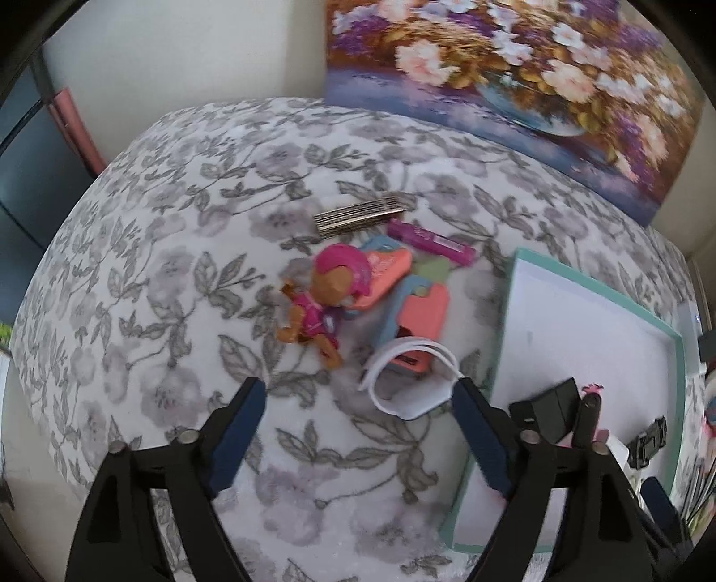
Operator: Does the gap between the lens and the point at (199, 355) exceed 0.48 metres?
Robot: no
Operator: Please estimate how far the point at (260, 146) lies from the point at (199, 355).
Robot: 0.291 metres
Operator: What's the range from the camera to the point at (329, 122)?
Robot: 0.336 metres
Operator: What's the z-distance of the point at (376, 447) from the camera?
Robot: 0.171 metres
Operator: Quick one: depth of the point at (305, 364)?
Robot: 0.197 metres
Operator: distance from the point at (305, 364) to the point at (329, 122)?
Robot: 0.342 metres
